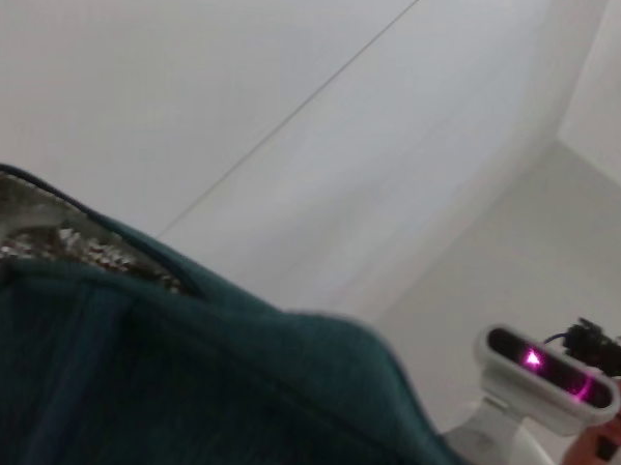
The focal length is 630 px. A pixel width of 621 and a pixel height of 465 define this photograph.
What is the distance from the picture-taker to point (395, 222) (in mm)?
1266

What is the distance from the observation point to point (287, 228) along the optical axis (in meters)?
0.919

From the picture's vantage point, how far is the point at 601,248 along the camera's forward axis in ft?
5.716

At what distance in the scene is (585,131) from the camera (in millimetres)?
1801

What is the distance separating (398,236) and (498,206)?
1.923ft

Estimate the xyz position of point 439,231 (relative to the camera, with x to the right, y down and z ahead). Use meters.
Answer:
(0.318, -0.003, 1.568)

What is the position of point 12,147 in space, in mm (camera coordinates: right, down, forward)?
(-227, -65, 486)

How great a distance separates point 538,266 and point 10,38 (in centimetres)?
156.4

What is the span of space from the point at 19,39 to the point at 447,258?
1.473 metres

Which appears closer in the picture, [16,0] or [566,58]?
[16,0]

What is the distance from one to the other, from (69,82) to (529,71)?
1001mm

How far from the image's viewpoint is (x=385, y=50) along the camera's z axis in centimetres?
78.7

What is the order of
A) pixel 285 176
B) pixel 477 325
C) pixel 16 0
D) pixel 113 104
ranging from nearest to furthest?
pixel 16 0 < pixel 113 104 < pixel 285 176 < pixel 477 325

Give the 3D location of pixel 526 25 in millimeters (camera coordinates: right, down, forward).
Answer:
(363, -350, 1077)

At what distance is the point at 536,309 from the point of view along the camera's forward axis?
1694mm

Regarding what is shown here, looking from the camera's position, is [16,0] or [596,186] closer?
[16,0]

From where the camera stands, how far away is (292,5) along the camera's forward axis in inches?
23.96

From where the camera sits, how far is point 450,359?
1663 mm

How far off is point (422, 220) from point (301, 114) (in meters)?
0.712

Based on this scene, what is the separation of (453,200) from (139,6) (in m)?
1.094

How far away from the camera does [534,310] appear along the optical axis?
5.556 feet

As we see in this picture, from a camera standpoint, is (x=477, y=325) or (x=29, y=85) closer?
(x=29, y=85)

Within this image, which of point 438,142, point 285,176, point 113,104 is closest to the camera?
point 113,104
